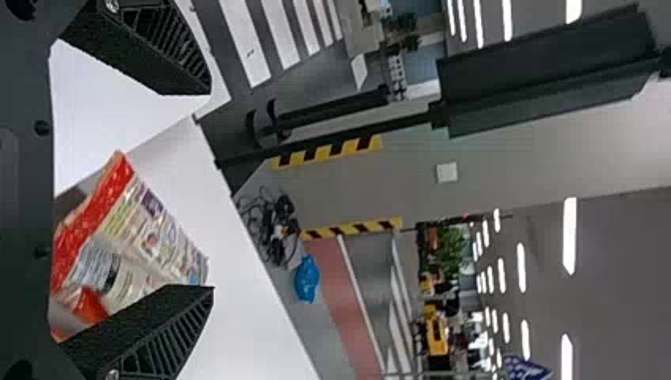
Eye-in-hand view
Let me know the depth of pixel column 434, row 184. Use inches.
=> About 89.4 inches.
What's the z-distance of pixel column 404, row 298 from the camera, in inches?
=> The camera is 300.2 inches from pixel column 404, row 298.
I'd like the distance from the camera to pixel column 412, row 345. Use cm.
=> Approximately 776.3 centimeters.
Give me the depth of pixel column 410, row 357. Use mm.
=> Looks like 7295 millimeters.
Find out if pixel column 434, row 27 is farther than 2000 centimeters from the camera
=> no
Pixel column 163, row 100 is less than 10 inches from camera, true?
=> no
